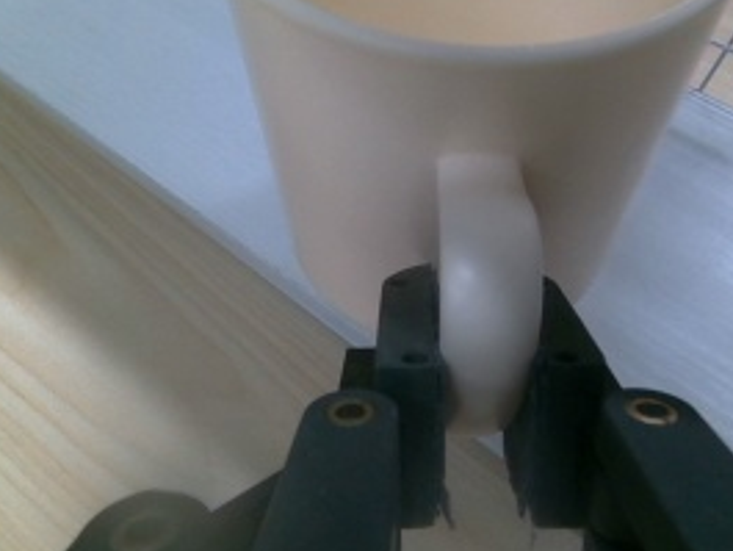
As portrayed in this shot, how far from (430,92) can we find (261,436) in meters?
0.115

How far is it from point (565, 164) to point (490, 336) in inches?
1.14

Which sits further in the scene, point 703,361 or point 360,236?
point 703,361

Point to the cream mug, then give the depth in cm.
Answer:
(477, 101), 7.4 cm

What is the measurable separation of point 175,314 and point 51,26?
121 millimetres

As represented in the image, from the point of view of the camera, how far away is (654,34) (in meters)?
0.070

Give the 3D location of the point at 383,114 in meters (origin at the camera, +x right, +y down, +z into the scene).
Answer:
(0.002, -0.021, 0.078)

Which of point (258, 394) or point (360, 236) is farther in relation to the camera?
point (258, 394)

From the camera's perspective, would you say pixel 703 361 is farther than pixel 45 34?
No

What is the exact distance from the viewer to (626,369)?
15.7 cm

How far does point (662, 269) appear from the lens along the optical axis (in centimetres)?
17.4

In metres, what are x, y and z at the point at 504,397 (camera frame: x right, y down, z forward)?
(0.019, 0.016, 0.079)

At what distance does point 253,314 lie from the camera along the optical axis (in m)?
0.180

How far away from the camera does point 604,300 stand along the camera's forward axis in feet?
0.549

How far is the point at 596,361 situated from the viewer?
0.243 ft

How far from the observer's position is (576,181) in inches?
3.48

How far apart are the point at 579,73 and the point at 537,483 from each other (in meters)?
0.052

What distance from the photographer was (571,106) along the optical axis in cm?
7.5
